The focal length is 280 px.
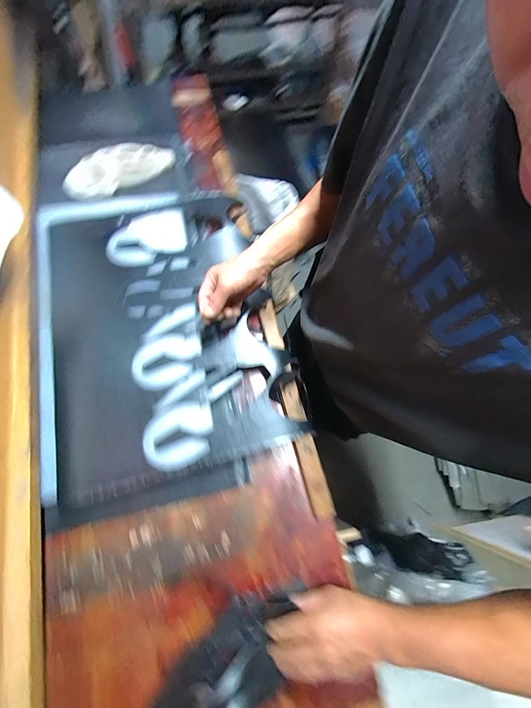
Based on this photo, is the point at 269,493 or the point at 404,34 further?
the point at 269,493

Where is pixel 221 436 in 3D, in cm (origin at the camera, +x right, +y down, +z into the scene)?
(-7.5, 14.2, 48.0)

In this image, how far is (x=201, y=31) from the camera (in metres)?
1.543

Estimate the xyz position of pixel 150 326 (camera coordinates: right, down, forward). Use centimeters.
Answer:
(-22.6, -5.4, 54.6)

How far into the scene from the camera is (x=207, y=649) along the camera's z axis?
406 mm

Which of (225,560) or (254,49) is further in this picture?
(254,49)

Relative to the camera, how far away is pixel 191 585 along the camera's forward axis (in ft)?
1.436

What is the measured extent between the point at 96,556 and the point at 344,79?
104.35 inches

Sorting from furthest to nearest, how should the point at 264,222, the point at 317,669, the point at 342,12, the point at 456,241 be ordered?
1. the point at 342,12
2. the point at 264,222
3. the point at 317,669
4. the point at 456,241

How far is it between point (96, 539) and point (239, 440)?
0.280 metres

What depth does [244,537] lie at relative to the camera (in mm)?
469

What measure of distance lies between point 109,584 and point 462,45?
0.718m

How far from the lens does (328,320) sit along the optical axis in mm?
399

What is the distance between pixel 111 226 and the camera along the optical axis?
2.017 feet

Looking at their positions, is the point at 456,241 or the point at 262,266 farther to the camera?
the point at 262,266

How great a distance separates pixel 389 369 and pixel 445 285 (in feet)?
0.368

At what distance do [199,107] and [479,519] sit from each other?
1832mm

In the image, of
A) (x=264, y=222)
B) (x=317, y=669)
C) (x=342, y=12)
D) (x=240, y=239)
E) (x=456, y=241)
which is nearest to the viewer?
(x=456, y=241)

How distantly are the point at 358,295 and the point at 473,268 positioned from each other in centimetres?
13.6

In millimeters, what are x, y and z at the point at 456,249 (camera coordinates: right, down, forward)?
(135, -74, 197)

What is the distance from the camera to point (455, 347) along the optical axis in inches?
8.77

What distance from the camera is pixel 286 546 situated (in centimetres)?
46.3

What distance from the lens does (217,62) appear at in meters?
1.717
